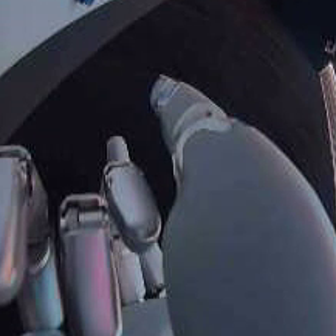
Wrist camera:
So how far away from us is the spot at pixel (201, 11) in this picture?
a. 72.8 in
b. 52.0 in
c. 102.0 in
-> b
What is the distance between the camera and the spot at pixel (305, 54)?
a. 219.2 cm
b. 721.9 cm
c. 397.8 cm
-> a
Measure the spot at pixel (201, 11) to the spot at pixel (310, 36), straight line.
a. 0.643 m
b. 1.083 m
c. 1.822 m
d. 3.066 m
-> c
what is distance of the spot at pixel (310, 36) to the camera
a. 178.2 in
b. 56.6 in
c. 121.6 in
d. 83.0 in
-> d
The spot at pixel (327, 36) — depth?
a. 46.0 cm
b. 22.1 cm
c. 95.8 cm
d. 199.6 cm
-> d
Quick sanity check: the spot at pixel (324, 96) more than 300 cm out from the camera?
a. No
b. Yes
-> a
